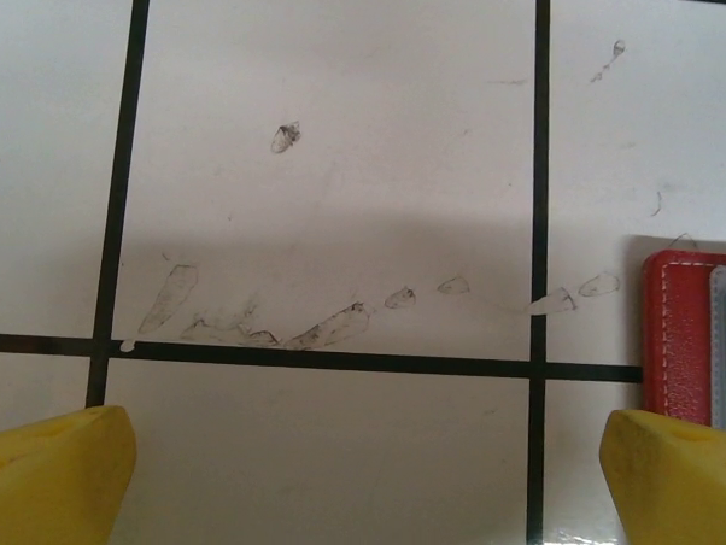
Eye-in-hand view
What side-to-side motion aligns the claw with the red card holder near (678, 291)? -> Right by 7.2 cm.
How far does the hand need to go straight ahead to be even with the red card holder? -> 2.7 cm.
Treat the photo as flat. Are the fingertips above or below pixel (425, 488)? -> Above.
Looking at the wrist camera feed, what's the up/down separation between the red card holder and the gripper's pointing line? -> Up by 1.7 cm.
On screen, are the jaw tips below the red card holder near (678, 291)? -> Yes.
